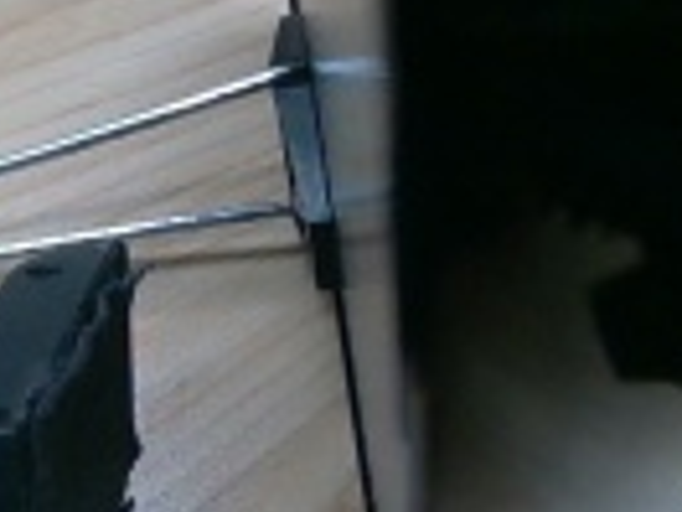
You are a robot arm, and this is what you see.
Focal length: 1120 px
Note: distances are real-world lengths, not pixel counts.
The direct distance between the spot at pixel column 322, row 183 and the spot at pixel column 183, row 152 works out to 3.7 centimetres.
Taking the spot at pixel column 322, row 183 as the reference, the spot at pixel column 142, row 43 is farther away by 4.7 centimetres.
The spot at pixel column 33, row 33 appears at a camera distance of 20.0 centimetres.
